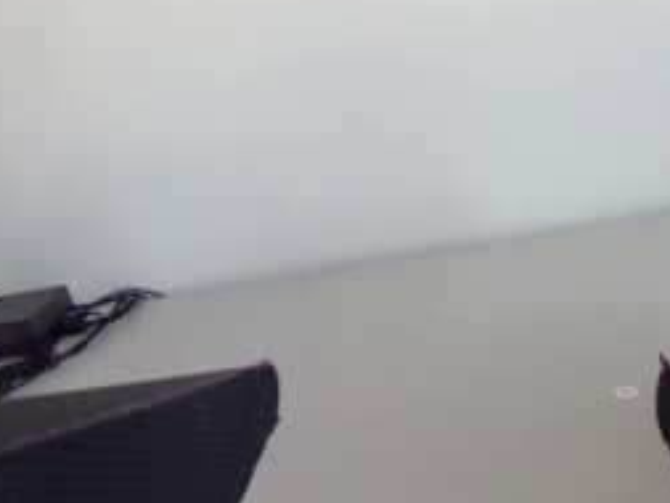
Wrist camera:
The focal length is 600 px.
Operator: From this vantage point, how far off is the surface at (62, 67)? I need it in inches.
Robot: approximately 30.5in
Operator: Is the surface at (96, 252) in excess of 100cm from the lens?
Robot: no
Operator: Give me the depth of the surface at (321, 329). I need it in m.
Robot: approximately 0.658m
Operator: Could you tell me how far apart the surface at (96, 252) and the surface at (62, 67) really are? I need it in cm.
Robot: approximately 27.5cm
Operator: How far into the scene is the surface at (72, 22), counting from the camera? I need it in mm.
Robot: approximately 751mm
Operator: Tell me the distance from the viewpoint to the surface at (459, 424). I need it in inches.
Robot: approximately 17.7in
